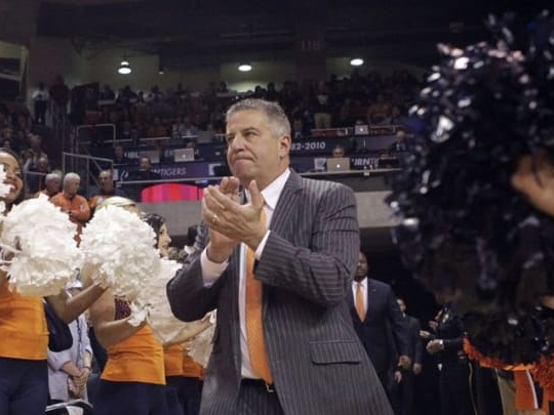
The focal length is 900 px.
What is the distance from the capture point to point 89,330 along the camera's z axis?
18.5 ft

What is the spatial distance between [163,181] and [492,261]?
12.2m

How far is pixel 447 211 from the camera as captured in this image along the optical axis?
4.22 feet

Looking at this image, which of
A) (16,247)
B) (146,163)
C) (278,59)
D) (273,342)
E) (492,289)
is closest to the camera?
(492,289)

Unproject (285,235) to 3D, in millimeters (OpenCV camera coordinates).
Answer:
(28, 90, 2916)

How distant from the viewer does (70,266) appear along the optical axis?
3.39m

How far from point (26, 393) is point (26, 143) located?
14.6m

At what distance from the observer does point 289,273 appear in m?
2.67

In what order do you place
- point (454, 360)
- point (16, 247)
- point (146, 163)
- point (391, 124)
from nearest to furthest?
1. point (16, 247)
2. point (454, 360)
3. point (146, 163)
4. point (391, 124)

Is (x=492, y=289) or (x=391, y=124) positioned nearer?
(x=492, y=289)

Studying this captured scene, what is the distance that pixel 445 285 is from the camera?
130 centimetres

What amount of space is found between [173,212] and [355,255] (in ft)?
34.4

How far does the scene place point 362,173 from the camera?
40.8 feet

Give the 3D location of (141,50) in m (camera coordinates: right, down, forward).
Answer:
(-3.89, -4.50, 25.88)

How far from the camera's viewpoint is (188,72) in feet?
85.7

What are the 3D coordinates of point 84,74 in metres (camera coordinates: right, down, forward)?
(-5.30, -3.68, 24.91)

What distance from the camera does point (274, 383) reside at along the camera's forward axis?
8.77 ft

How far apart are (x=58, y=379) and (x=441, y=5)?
19.3 m

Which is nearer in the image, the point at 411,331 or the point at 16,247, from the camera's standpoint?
the point at 16,247

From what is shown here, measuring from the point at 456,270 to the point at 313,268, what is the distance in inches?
56.3

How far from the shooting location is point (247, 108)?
122 inches

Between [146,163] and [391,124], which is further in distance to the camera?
[391,124]

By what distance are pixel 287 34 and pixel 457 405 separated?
667 inches
